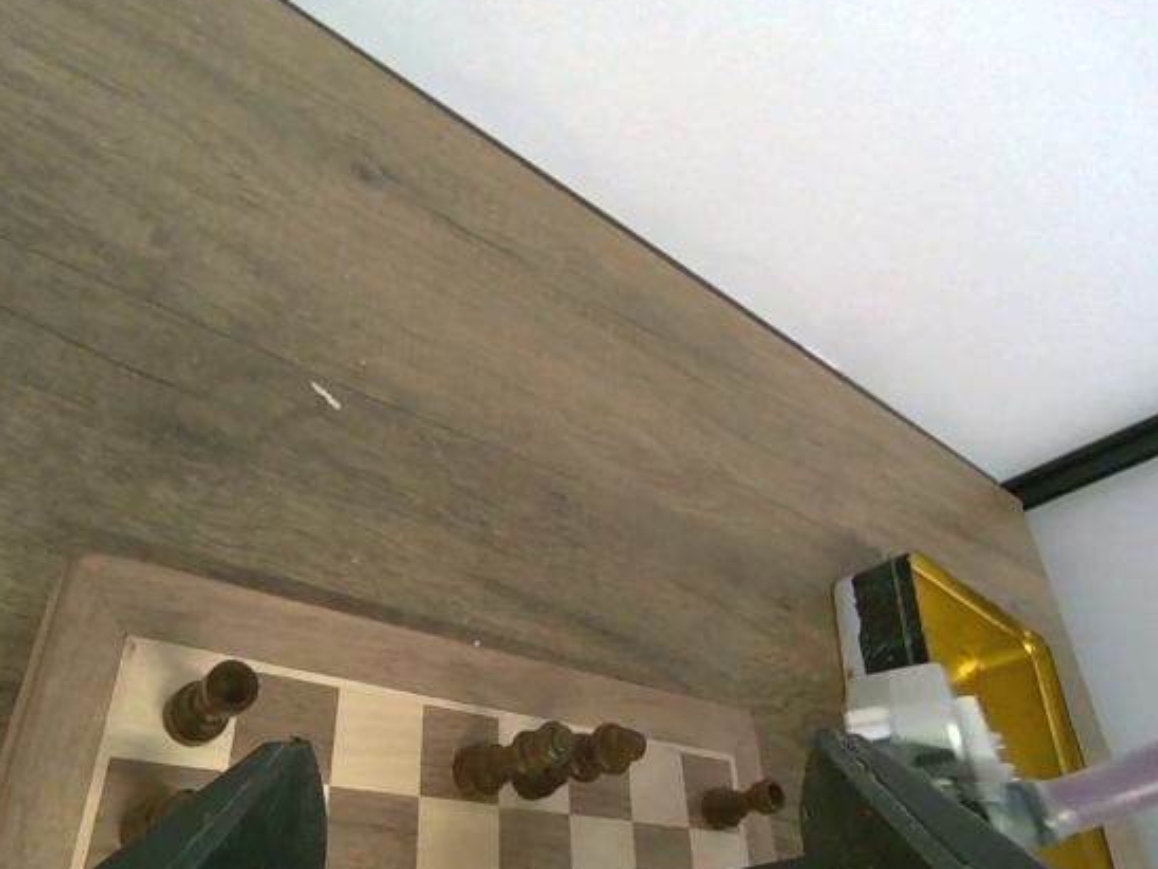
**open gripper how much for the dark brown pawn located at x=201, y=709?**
1.4 cm

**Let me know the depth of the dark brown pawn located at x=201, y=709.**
21.2 cm

